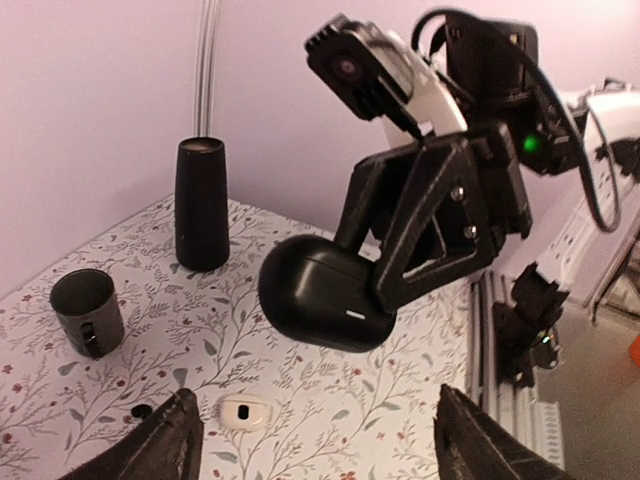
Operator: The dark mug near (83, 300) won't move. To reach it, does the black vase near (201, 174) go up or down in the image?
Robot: Down
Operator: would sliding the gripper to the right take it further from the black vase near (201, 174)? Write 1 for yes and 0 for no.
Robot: 1
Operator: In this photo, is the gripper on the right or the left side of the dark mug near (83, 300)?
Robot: Right
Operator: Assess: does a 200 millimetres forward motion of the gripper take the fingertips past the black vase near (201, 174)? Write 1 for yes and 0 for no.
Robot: 0
